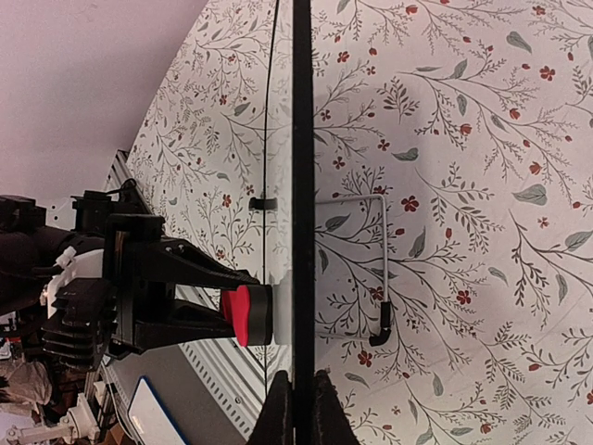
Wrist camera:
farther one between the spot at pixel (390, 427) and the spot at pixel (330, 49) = the spot at pixel (330, 49)
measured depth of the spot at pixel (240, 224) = 422mm
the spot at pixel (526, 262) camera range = 230mm
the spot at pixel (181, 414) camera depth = 487mm
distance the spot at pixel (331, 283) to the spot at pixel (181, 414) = 416mm
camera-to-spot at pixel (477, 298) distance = 253mm
